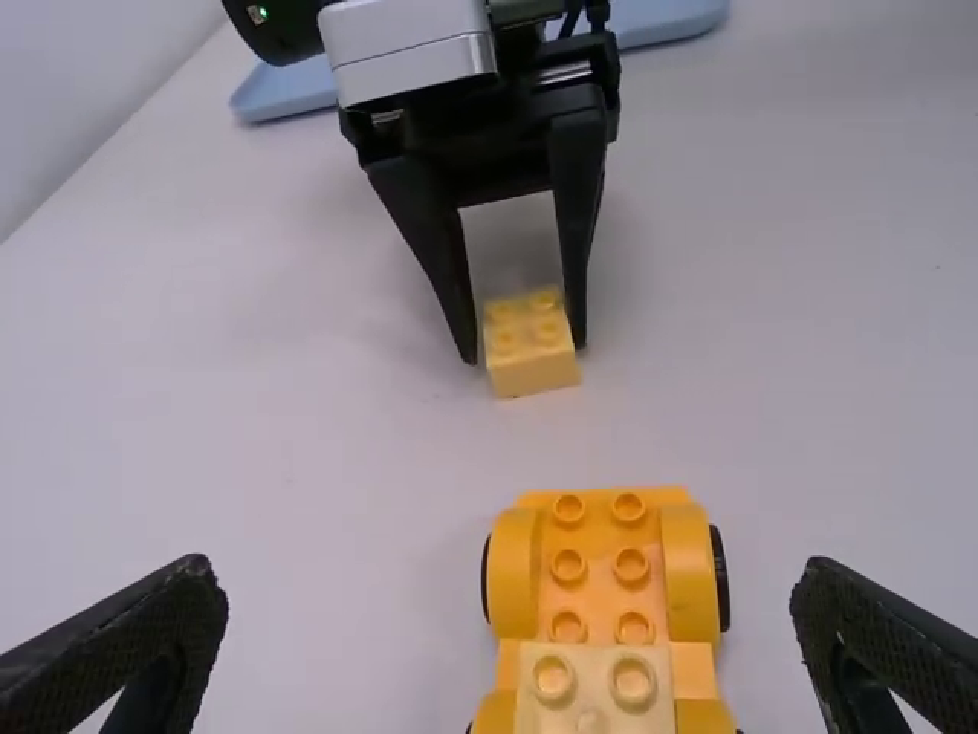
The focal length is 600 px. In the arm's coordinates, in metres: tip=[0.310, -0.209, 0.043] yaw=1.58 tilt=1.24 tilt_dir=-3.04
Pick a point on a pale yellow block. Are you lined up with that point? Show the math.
Pale yellow block: at (593, 693)
Going straight down, the gripper lands at: (561, 671)
Error right in the picture ≈ 0.005 m
Error up in the picture ≈ -0.004 m
Picture right, in the arm's axes = (cos(yaw), sin(yaw)) = (cos(1.58), sin(1.58)) = (-0.009, 1.000)
Picture up, in the arm's axes = (-sin(yaw), cos(yaw)) = (-1.000, -0.009)
Move = error right * picture right + error up * picture up = 0.005 * (-0.009, 1.000) + (-0.004) * (-1.000, -0.009) = (0.004, 0.005) m
New position = tip + move = (0.310, -0.209) + (0.004, 0.005) = (0.314, -0.204) m
Distance to move = sqrt(0.004^2 + 0.005^2) = 0.006 m
Lined up (within 0.02 m)? 0.006 < 0.02, so yes
